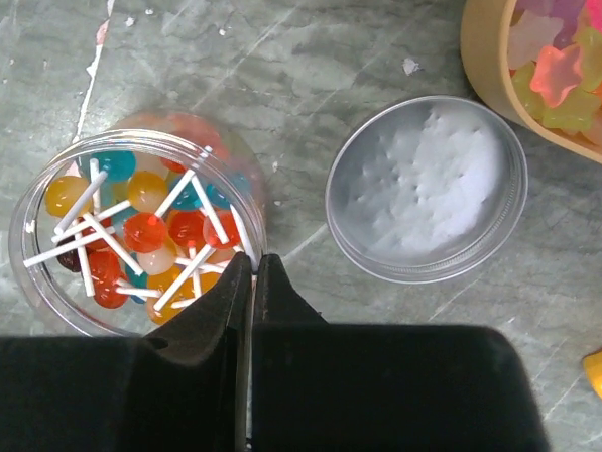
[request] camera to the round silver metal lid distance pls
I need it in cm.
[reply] 19.4 cm
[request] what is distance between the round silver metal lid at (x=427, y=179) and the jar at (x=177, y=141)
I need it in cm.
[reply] 11.2 cm
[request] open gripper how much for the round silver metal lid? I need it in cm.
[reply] 8.9 cm
